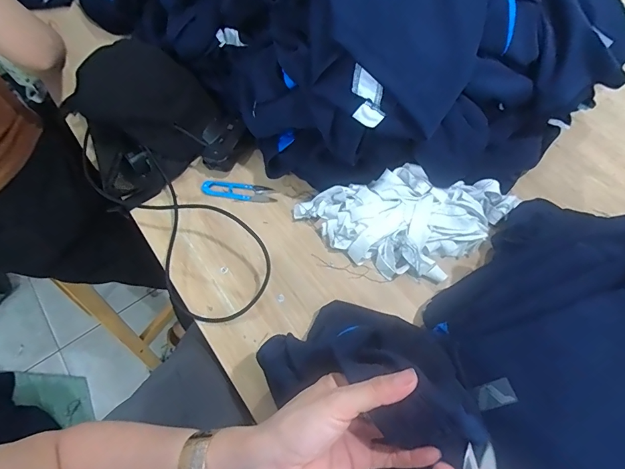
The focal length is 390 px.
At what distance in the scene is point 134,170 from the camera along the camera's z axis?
60.9 centimetres

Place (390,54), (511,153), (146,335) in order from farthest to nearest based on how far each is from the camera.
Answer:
(146,335) > (511,153) > (390,54)

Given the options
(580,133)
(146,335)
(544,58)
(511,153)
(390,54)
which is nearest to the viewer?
(390,54)

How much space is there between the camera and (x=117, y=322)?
0.943 meters

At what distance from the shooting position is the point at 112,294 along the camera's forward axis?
1266 millimetres

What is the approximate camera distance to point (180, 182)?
0.620 meters

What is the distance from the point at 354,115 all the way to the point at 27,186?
50.7 cm

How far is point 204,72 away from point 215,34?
0.059 meters

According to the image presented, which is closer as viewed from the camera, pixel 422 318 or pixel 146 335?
pixel 422 318

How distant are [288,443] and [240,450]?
0.037m

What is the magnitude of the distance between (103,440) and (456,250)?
474mm

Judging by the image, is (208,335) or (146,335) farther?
(146,335)

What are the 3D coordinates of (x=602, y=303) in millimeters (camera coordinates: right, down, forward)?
(279, 66, 391)

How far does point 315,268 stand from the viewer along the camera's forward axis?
559mm

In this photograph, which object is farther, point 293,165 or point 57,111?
point 57,111

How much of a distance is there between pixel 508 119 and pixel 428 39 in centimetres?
19.6

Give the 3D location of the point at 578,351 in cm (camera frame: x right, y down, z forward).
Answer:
(25.8, 11.3, 39.2)

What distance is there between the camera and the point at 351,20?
434mm

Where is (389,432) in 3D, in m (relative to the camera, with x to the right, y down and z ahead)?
(0.058, 0.150, 0.298)

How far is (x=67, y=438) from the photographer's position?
0.319 m

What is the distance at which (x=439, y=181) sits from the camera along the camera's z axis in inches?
21.85

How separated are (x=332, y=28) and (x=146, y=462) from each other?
453 mm

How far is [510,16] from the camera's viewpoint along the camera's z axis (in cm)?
46.0
